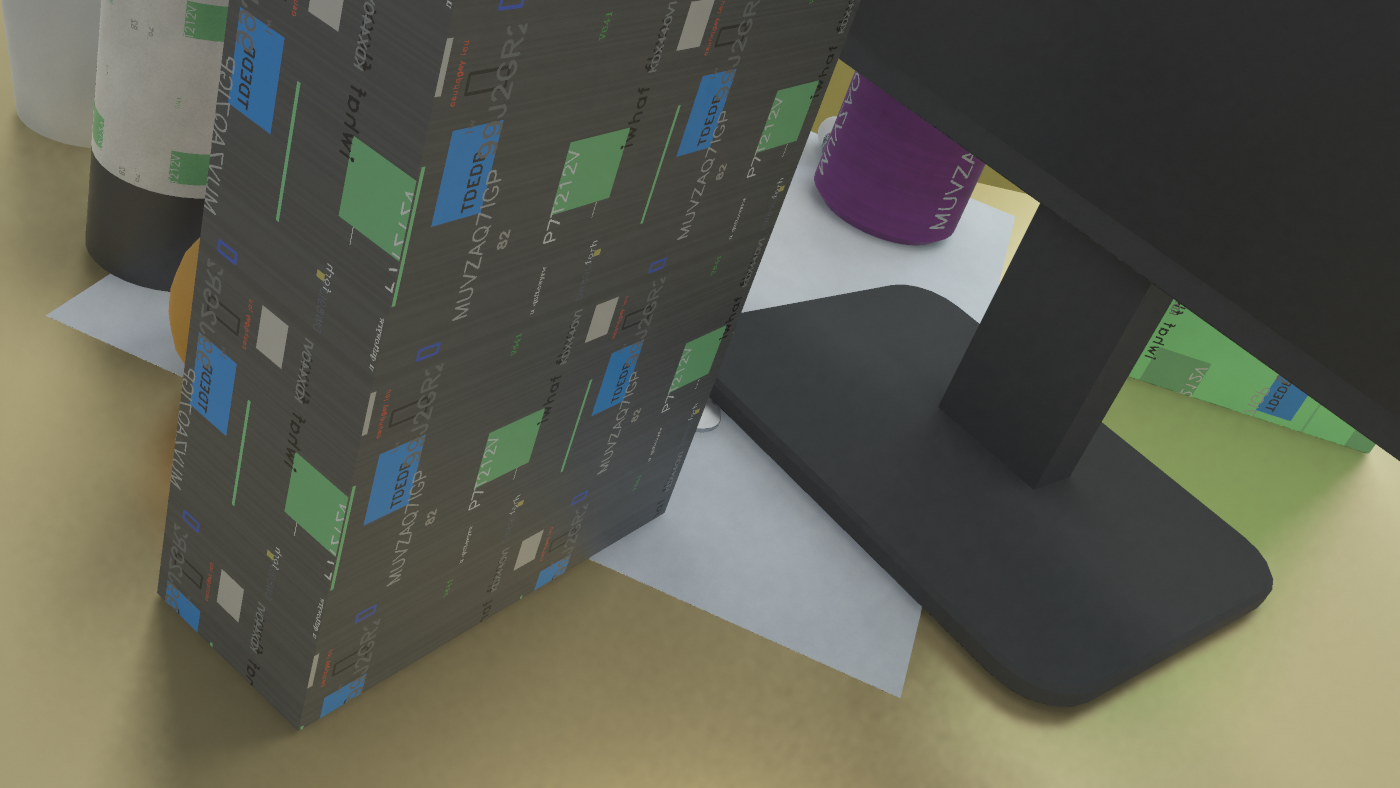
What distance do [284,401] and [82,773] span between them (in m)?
0.11

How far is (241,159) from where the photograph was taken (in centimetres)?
31.2

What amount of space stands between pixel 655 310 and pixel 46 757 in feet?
0.63

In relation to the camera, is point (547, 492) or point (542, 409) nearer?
point (542, 409)

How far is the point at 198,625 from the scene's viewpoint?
387 mm

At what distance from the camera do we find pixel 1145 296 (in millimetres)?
509

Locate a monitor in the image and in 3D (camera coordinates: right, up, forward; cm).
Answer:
(1137,205), at (15.3, 6.6, 49.3)

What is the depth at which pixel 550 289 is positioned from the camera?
1.133 ft

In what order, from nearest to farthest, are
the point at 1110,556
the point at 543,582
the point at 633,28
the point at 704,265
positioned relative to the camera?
the point at 633,28 → the point at 704,265 → the point at 543,582 → the point at 1110,556

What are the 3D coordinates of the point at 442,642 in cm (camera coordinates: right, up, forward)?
(-7.5, -7.3, 41.1)

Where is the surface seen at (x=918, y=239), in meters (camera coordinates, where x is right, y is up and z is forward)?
(0.112, 0.079, 0.723)

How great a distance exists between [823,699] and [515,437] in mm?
140

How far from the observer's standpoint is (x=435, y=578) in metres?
0.39

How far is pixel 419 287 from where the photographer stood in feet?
0.99

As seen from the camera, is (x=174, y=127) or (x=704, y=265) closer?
(x=704, y=265)

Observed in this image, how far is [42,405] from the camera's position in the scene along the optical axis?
443 millimetres

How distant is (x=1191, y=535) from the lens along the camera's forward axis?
0.57 metres

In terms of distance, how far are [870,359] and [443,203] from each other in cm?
33.7
